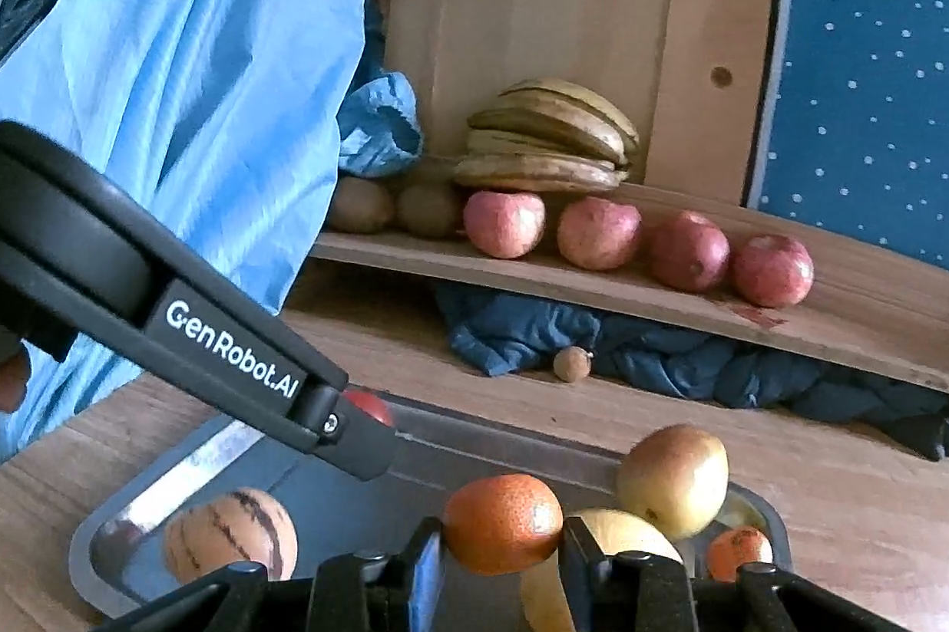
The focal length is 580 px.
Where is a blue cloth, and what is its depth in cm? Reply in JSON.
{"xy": [194, 60], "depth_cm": 29.2}
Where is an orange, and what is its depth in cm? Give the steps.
Pixel: (505, 521)
Edge pixels: (496, 476), (510, 572)
Apparent span = √((510 - 496)² + (572 - 476)²) = 97 px
True span ≈ 2.4 cm
Distance = focal length × true span / apparent span = 580 × 2.4 / 97 = 14.4 cm
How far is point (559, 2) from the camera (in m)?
0.42
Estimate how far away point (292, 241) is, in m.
0.42
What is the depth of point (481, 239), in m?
0.42
